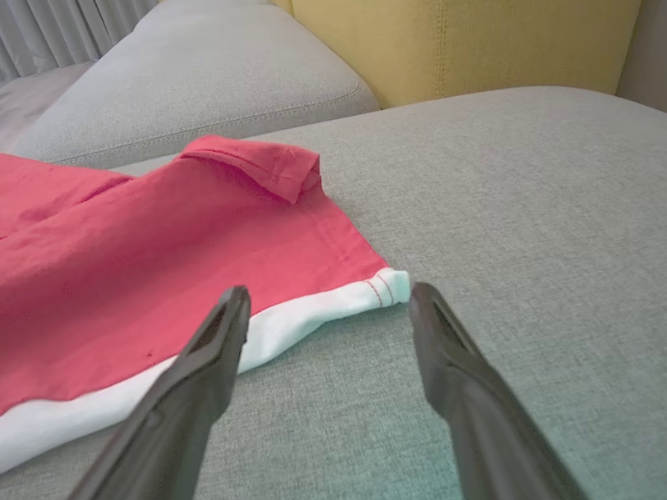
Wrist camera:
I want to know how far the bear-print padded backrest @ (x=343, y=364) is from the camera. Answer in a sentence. I'd need a view that shows the bear-print padded backrest, and this one doesn't.
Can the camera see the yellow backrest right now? Yep.
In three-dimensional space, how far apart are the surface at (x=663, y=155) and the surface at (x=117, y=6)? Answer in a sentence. The direct distance between the surface at (x=663, y=155) and the surface at (x=117, y=6) works out to 3632 millimeters.
